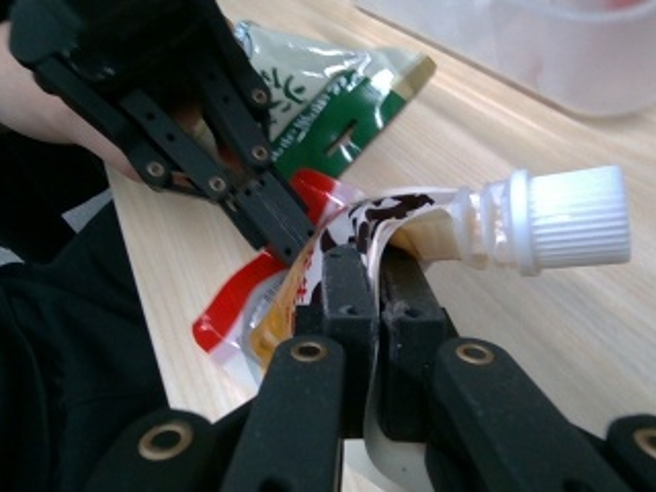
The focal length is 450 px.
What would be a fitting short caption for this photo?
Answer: Robot grippers handling a capped pouch
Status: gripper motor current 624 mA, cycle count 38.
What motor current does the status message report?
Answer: The reported gripper motor current is 624 mA.
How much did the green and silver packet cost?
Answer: Can't tell from the photo
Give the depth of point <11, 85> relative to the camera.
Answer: roughly 195 mm
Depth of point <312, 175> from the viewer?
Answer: roughly 201 mm
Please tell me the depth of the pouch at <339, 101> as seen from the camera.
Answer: roughly 230 mm
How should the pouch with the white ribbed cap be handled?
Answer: Grip it gently and keep the cap closed so that nothing leaks out.
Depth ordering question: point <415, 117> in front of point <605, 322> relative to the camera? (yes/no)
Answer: no
